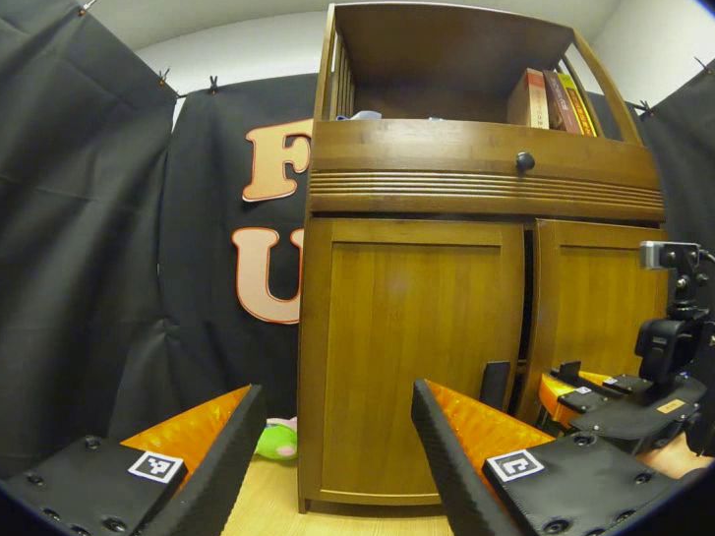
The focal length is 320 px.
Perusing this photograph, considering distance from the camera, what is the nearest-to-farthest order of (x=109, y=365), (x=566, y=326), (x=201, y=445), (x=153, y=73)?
(x=201, y=445)
(x=566, y=326)
(x=109, y=365)
(x=153, y=73)

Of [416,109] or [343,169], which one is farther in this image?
[416,109]

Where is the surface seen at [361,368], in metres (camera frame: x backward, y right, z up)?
(-0.374, 0.006, -0.142)

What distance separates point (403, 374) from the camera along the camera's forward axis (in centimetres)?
37.0

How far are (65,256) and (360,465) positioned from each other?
0.745 meters

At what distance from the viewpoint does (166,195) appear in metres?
0.876

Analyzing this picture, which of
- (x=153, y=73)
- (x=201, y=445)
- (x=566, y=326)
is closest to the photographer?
(x=201, y=445)

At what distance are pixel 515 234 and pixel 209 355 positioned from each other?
38.33 inches

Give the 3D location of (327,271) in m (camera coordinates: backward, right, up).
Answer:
(-0.379, -0.036, -0.006)

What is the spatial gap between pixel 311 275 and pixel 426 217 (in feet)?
0.535

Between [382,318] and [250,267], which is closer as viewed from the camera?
[382,318]

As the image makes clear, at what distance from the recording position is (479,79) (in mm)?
674

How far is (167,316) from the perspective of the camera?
2.774ft

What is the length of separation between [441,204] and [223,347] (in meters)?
0.899

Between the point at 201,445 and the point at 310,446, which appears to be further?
the point at 310,446

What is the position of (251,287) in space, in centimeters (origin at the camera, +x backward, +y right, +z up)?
(-91.5, -32.1, -7.2)

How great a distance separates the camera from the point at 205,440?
0.297 ft

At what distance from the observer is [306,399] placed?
1.223 feet

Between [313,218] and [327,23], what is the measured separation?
0.487 m

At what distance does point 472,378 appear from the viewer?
36.2cm

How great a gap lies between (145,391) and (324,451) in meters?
0.652

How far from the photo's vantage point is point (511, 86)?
0.671 metres

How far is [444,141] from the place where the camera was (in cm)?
37.9
